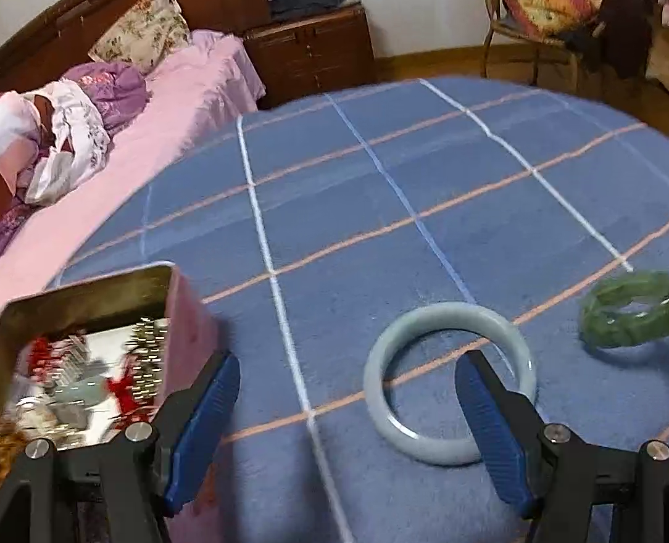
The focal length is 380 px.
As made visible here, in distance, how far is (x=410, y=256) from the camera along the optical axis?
0.208 metres

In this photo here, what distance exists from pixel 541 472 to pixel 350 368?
116mm

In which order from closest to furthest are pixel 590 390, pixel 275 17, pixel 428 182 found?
1. pixel 590 390
2. pixel 428 182
3. pixel 275 17

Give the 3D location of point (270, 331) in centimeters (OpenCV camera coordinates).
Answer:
(-3.3, 3.2, 19.6)

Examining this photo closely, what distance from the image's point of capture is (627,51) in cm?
77.8

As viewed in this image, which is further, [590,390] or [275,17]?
[275,17]

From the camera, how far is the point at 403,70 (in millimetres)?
1821

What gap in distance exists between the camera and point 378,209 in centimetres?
23.6

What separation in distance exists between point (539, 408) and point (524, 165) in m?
0.169

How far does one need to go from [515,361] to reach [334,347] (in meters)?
0.085

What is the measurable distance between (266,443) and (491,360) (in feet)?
0.351

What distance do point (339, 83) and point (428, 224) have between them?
1.570m

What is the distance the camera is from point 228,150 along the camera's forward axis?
316 millimetres

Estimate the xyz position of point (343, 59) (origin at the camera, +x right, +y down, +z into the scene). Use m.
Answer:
(0.034, -0.923, 1.476)

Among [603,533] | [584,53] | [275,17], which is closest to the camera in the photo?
[603,533]

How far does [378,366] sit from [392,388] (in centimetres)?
1.2

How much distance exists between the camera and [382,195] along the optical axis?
24.2 centimetres

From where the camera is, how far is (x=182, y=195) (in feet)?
0.948

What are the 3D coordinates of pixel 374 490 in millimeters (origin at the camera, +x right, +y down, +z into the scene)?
(15, 88, 133)

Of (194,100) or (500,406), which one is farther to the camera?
(194,100)

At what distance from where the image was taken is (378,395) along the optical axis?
154 millimetres

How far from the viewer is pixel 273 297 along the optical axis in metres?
0.210
